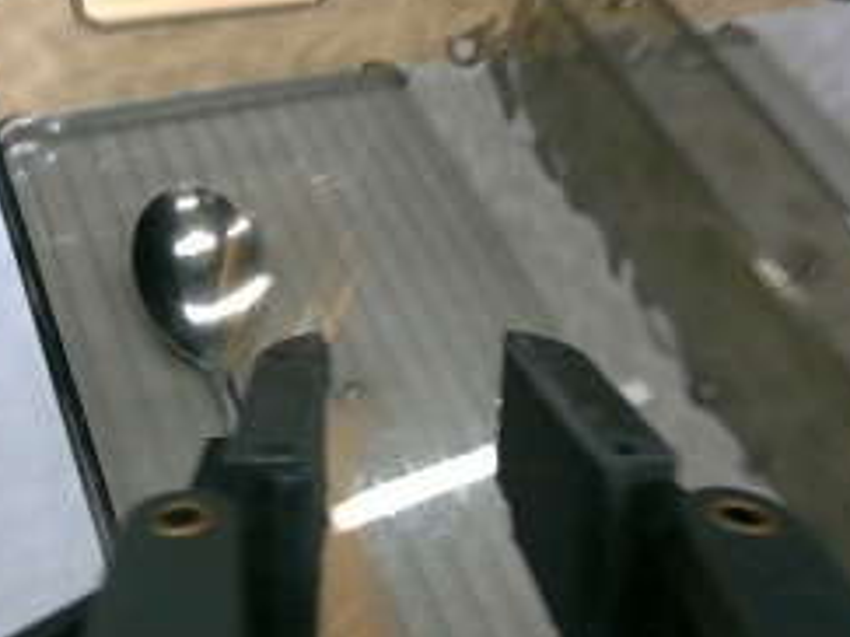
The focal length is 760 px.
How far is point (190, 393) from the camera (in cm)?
20.8
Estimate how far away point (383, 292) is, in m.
0.24
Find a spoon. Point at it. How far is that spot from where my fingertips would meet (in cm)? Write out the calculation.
Where the fingertips would meet: pixel (417, 394), depth ≈ 11.4 cm
Spoon: pixel (201, 274), depth ≈ 21.6 cm
Forward = object depth − fingertip depth = 21.6 − 11.4 = 10.2 cm
Right of the fingertips ≈ -5.3 cm
Down from the fingertips ≈ -2.7 cm
Straight-line distance = √(forward² + right² + down²) = √(10.2² + (-5.3)² + (-2.7)²) = 11.8 cm
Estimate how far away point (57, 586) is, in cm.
17.9
